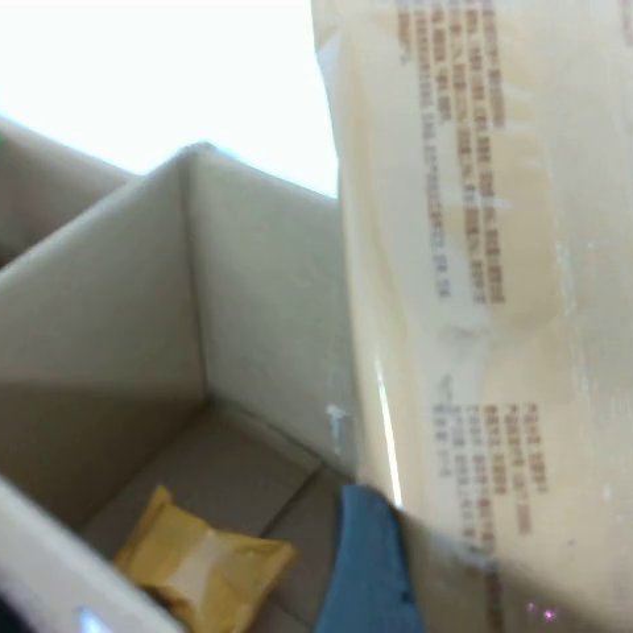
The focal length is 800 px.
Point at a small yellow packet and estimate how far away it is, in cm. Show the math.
Position in the image: (203, 571)
Endpoints: (136, 525), (263, 601)
Apparent size = sqrt((263 - 136)^2 + (601 - 525)^2) = 148 px
True size ≈ 8.0 cm
Distance from the camera = focal length * true size / apparent size = 800 * 8.0 / 148 = 43.2 cm
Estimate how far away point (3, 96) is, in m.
0.48
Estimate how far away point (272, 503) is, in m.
0.45
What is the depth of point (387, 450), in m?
0.13
